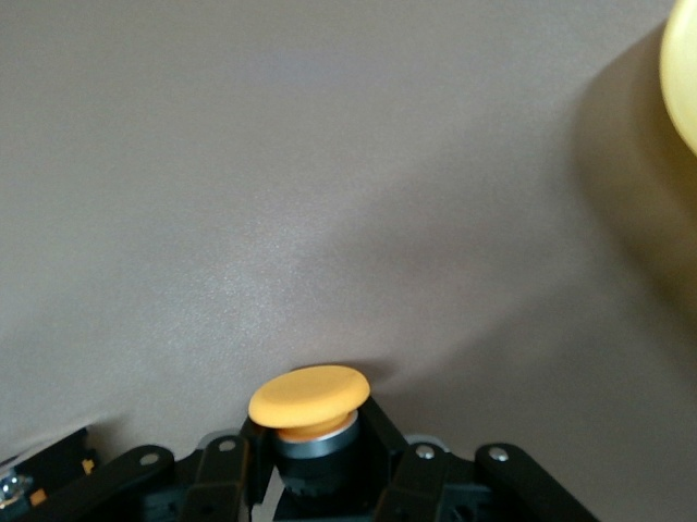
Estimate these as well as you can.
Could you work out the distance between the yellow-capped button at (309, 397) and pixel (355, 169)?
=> Roughly 83mm
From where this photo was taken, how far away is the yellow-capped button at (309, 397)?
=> Roughly 130mm
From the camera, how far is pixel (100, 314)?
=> Roughly 173mm
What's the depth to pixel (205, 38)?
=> Roughly 165mm
